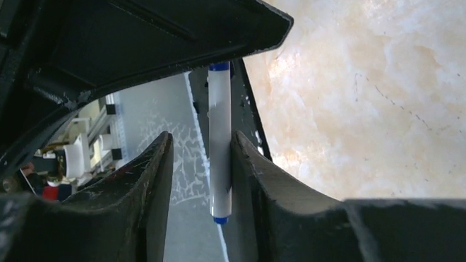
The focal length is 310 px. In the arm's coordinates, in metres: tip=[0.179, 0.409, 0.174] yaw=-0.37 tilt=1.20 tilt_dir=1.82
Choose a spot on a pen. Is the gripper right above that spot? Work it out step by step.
Pen: pixel (219, 135)
Where the gripper would land: (202, 136)
Gap right in the image ≈ 0.024 m
Gap up in the image ≈ 0.005 m
Image right, in the arm's axes = (cos(yaw), sin(yaw)) = (cos(-0.37), sin(-0.37)) = (0.932, -0.362)
Image up, in the arm's axes = (-sin(yaw), cos(yaw)) = (0.362, 0.932)
Move = gap right * image right + gap up * image up = 0.024 * (0.932, -0.362) + 0.005 * (0.362, 0.932) = (0.024, -0.004) m
New position = tip + move = (0.179, 0.409) + (0.024, -0.004) = (0.203, 0.405) m
Distance to move = sqrt(0.024^2 + (-0.004)^2) = 0.024 m
Lined up (within 0.02 m)? 0.024 >= 0.02, so no
